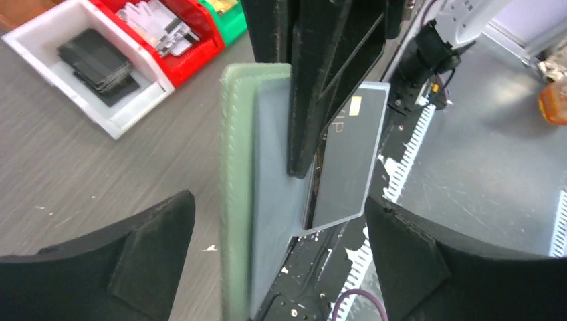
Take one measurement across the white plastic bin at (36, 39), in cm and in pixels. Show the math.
Real size: about 12.1 cm
Edges: (63, 91), (119, 28)
Size in pixels = sqrt((119 - 63)^2 + (91 - 28)^2) = 84 px
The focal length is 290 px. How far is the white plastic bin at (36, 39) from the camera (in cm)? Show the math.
Distance = focal length * real size / size in pixels = 290 * 12.1 / 84 = 41.8 cm
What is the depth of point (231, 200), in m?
0.086
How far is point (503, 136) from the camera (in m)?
0.637
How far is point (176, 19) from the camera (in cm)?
50.0
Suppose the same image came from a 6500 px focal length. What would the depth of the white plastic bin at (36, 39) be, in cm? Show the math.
Distance = focal length * real size / size in pixels = 6500 * 12.1 / 84 = 936.3 cm
